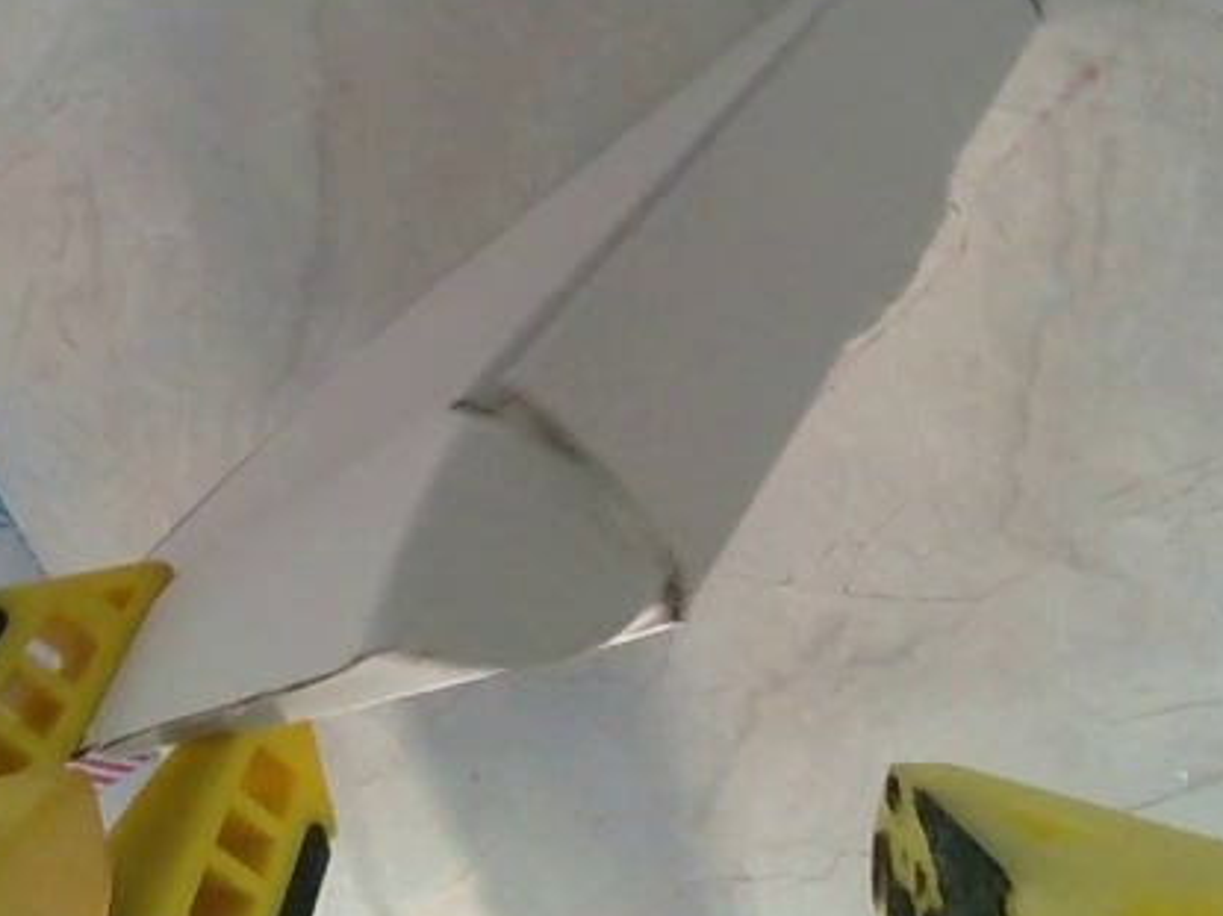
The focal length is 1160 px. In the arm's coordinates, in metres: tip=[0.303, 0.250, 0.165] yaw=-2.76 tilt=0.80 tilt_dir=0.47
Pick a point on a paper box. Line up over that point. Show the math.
Paper box: pixel (717, 310)
Where the gripper would land: (1153, 271)
Gap right in the image ≈ -0.013 m
Gap up in the image ≈ 0.026 m, after correcting for the viewing angle (in raw pixels, the point is below the landing spot)
Image right, in the arm's axes = (cos(yaw), sin(yaw)) = (cos(-2.76), sin(-2.76)) = (-0.928, -0.372)
Image up, in the arm's axes = (-sin(yaw), cos(yaw)) = (0.372, -0.928)
Move = gap right × image right + gap up × image up = -0.013 × (-0.928, -0.372) + 0.026 × (0.372, -0.928) = (0.022, -0.019) m
Target = tip + move = (0.303, 0.250) + (0.022, -0.019) = (0.325, 0.231) m
Distance to move = √(0.022² + (-0.019)²) = 0.029 m
Lined up to begin with (within 0.02 m)? 0.029 ≥ 0.02, so no
